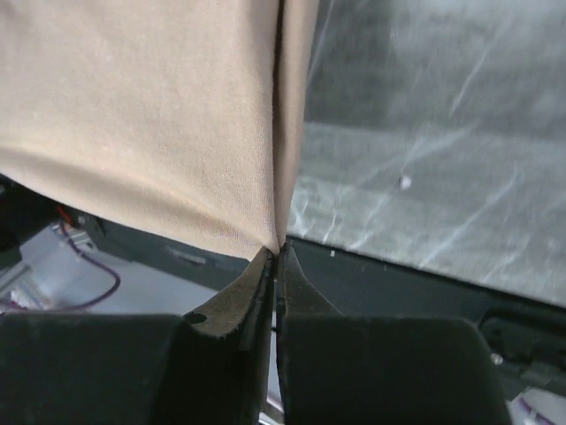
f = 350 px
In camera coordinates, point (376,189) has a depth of 22.8cm.
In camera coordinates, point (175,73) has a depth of 17.5cm.
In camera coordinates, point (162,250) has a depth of 39.6cm.
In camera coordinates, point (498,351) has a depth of 26.3cm.
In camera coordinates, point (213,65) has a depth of 16.1cm.
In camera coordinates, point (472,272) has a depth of 23.7cm.
